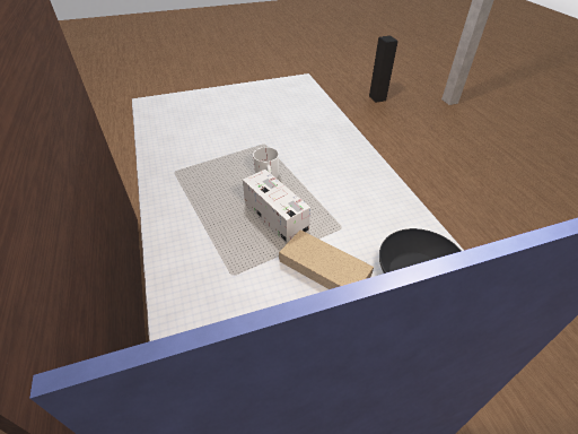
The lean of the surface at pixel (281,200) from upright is 90°.
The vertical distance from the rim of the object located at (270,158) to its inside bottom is 7.1 centimetres.
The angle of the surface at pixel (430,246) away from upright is 38°.
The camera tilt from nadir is 46°.
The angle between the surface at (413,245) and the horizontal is 48°.
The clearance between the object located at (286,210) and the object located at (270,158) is 1.6 centimetres.
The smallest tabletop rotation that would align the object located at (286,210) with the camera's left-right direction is 52°.
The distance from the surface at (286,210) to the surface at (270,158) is 30.3 centimetres.
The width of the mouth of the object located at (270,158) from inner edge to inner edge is 7.3 centimetres.
